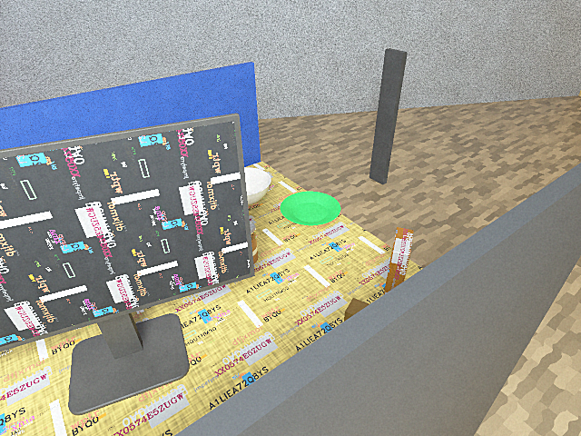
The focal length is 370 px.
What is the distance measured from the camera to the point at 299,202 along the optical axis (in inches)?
47.70

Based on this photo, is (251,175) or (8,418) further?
(251,175)

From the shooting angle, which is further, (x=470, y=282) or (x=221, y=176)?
(x=221, y=176)

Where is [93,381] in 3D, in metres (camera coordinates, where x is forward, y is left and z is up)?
(0.711, 0.377, -0.315)

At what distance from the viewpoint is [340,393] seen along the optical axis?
0.259 metres

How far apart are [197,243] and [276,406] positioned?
1.586 feet

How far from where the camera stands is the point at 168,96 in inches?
45.58

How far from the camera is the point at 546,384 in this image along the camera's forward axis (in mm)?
1363

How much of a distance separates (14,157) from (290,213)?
771mm

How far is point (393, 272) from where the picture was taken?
0.796m

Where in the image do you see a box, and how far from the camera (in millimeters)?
(398,258), 771 millimeters

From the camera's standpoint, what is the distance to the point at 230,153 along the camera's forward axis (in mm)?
589

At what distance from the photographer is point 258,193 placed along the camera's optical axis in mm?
1151

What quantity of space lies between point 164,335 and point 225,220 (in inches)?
12.73

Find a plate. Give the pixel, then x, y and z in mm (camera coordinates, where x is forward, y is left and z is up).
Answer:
(310,208), at (1187, -65, 31)

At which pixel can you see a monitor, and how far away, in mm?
(120, 246), 604 mm

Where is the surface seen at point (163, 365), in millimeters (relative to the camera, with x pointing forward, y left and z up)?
(737, 252, -294)

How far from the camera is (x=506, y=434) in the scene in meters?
1.226

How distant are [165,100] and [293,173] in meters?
1.567

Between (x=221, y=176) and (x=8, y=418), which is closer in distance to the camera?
(x=221, y=176)
